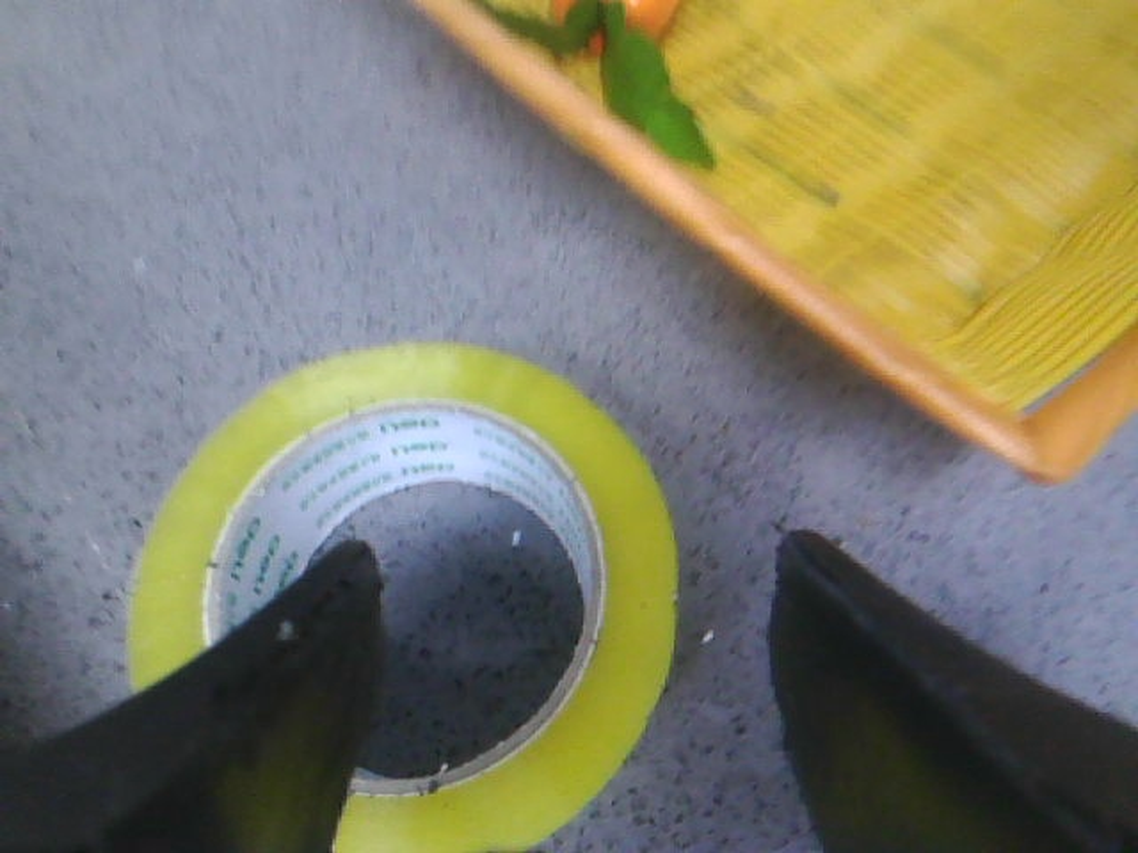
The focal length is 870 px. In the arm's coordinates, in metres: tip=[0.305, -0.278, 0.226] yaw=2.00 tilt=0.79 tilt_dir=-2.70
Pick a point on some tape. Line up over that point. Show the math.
Tape: pixel (365, 425)
Going straight down, the gripper lands at: (559, 688)
Gap right in the picture ≈ -0.046 m
Gap up in the picture ≈ 0.057 m
Picture right, in the arm's axes = (cos(yaw), sin(yaw)) = (cos(2.00), sin(2.00)) = (-0.416, 0.909)
Picture up, in the arm's axes = (-sin(yaw), cos(yaw)) = (-0.909, -0.416)
Move = gap right × picture right + gap up × picture up = -0.046 × (-0.416, 0.909) + 0.057 × (-0.909, -0.416) = (-0.033, -0.066) m
Target = tip + move = (0.305, -0.278) + (-0.033, -0.066) = (0.272, -0.344) m
Length of the move = √((-0.033)² + (-0.066)²) = 0.074 m
Already lined up (within 0.02 m)? 0.074 ≥ 0.02, so no
